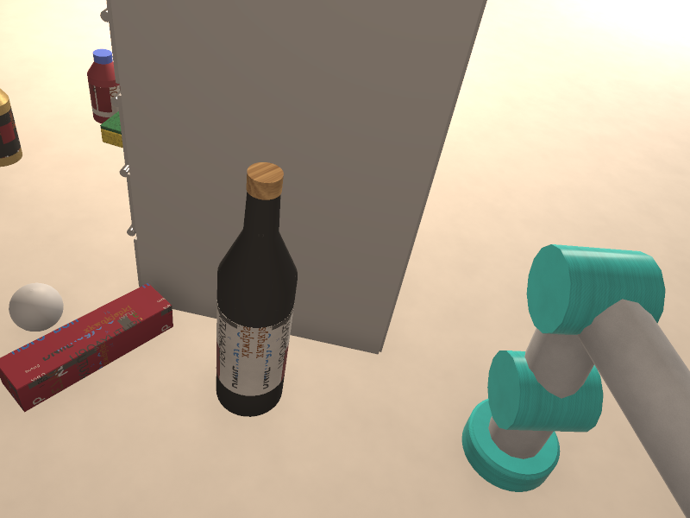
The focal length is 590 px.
**Taking the bottle near (255, 302) as the closer one, how much farther is the ball near (35, 307)?**
12.9 centimeters

**The spot at pixel (496, 430) is how far from the camera?**
63.4 centimeters

**What's the additional depth of the box near (84, 346) compared with the spot at pixel (457, 13)?**
17.5 centimeters

